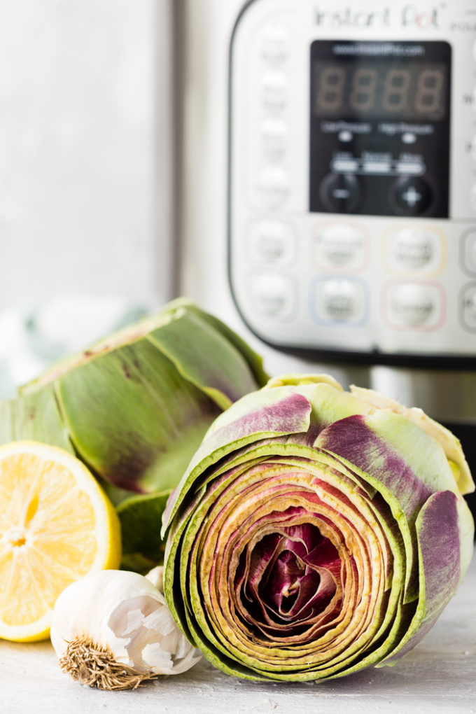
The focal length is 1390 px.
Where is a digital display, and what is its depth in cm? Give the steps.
Position in the image: (380, 128)
Opposite edges: (379, 40), (380, 215)
Span in pixels = sqrt((380 - 379)**2 + (215 - 40)**2) = 175 px
True span ~ 7.1 cm
Depth = focal length * true span / span in pixels = 1390 * 7.1 / 175 = 56.4 cm
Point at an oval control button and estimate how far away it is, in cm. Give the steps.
Position in the image: (339, 246)
Opposite edges: (315, 241), (365, 250)
Span in pixels = sqrt((365 - 315)**2 + (250 - 241)**2) = 51 px
True span ~ 2.1 cm
Depth = focal length * true span / span in pixels = 1390 * 2.1 / 51 = 57.2 cm
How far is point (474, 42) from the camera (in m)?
0.56
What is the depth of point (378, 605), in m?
0.44
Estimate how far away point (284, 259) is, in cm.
59.3
